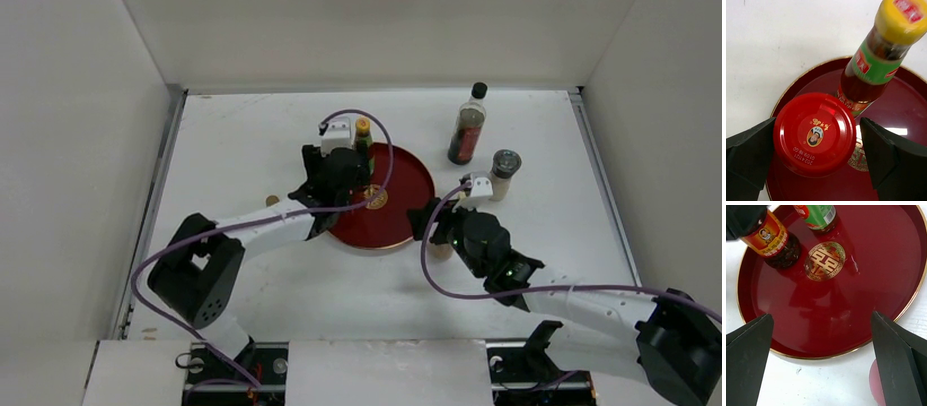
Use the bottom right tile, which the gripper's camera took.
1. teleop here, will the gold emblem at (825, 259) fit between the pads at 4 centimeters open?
No.
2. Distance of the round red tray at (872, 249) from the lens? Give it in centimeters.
31.2 centimeters, roughly.
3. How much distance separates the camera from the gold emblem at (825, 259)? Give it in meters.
Looks like 0.338 meters.
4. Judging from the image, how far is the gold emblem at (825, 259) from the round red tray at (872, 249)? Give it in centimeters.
~7.3 centimeters
